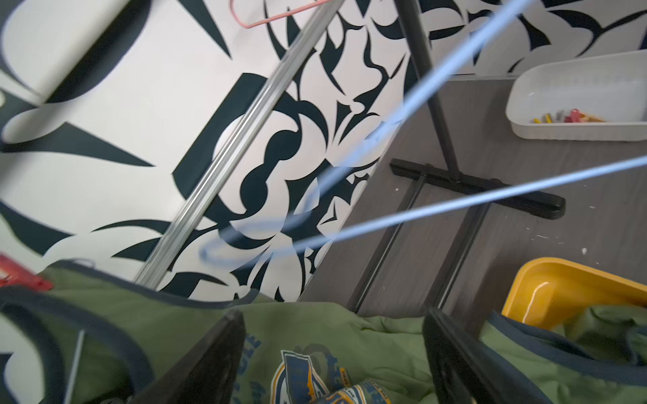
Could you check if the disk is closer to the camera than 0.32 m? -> not found
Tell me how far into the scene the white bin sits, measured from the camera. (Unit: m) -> 0.508
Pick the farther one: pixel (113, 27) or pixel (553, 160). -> pixel (553, 160)
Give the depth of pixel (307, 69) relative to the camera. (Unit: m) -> 0.536
